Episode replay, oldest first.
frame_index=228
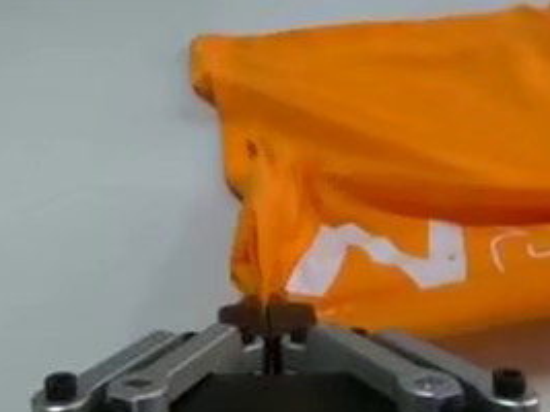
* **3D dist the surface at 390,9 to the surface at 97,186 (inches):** 11.1
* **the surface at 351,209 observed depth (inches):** 12.1
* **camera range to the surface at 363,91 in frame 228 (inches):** 15.4
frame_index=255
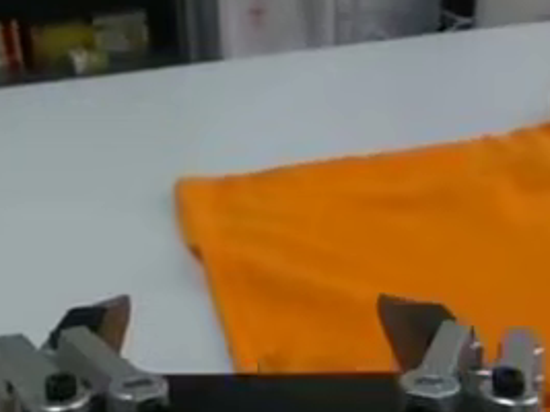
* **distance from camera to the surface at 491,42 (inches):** 28.4
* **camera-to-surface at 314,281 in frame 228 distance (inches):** 10.9
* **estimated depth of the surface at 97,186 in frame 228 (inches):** 13.5
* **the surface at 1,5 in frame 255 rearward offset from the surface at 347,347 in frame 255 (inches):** 55.3
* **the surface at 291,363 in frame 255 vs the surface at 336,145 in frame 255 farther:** surface at 336,145 in frame 255
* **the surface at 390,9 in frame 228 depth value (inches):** 20.1
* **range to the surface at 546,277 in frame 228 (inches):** 10.4
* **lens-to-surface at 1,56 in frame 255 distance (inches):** 68.2
